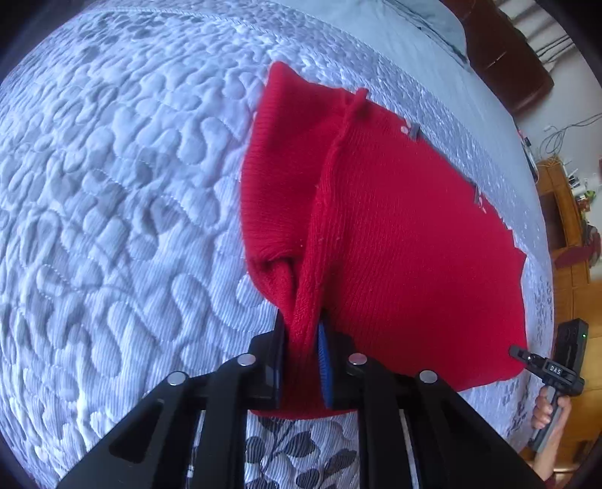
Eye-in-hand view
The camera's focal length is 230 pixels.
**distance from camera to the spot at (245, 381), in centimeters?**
The spot at (245, 381) sits about 7.0 cm away.

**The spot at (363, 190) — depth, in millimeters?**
Roughly 159 mm.

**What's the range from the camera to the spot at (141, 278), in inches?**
About 3.9 in.

